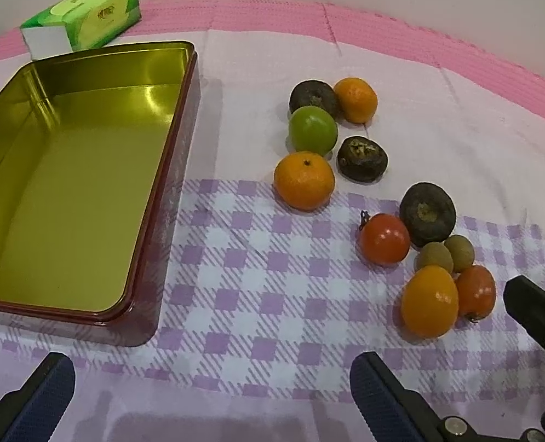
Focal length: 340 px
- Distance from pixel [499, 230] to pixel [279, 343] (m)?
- around 0.210 meters
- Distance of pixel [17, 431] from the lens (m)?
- around 0.051 meters
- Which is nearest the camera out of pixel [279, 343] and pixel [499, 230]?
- pixel [279, 343]
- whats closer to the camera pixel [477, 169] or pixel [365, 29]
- pixel [477, 169]
